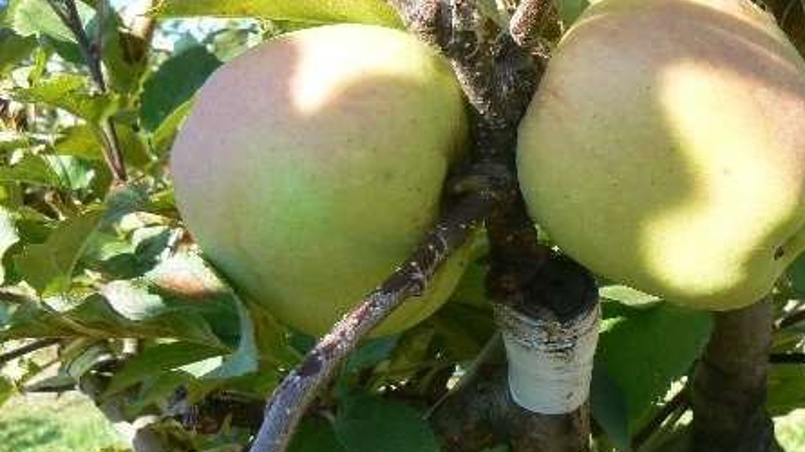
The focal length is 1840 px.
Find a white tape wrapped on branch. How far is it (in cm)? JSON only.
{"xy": [549, 358], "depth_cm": 49.7}
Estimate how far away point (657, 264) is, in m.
0.43
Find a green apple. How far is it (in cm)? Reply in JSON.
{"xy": [681, 145], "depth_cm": 42.6}
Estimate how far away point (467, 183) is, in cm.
44.0
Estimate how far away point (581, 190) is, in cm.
42.9
